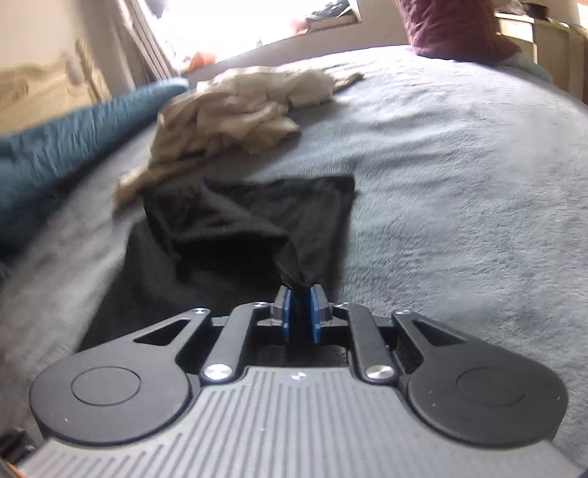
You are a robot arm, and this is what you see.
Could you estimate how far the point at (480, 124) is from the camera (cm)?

The depth is 28.1 cm.

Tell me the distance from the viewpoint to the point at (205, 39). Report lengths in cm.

191.4 cm or so.

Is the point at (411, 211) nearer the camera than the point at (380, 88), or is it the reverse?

That would be the point at (411, 211).

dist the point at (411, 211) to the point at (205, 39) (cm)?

It comes to 253.3 cm.

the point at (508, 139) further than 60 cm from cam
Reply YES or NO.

NO

